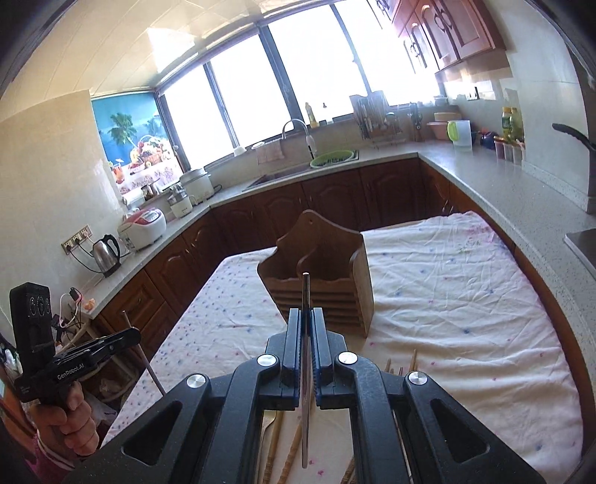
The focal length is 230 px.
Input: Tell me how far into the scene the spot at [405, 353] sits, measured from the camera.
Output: 27.6 centimetres from the camera.
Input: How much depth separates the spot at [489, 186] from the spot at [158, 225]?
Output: Approximately 71.7 centimetres.
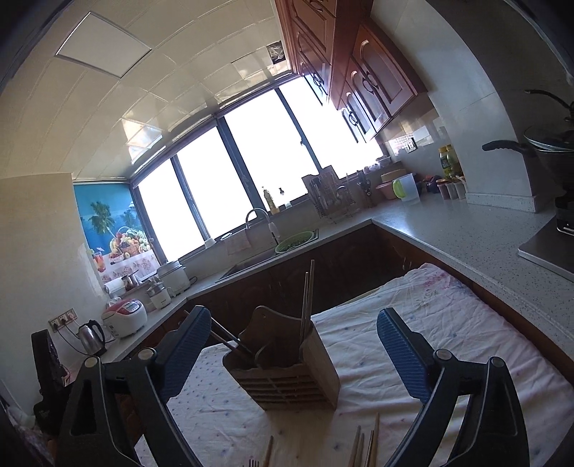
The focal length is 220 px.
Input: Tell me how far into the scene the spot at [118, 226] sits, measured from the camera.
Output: 178.0 centimetres from the camera.
